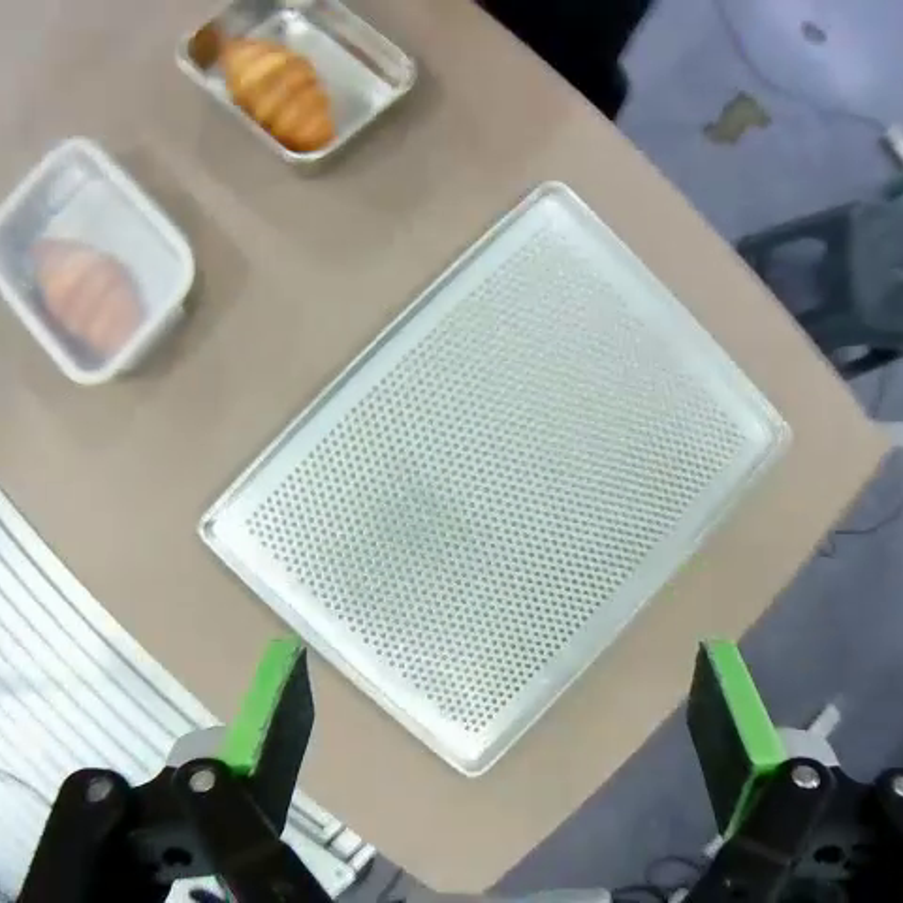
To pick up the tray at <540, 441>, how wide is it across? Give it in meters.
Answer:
0.409 m
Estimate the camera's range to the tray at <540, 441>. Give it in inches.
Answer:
21.4 in
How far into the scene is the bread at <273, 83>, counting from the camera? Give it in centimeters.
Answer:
46.1 cm
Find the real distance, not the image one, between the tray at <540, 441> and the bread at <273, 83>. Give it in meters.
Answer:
0.363 m
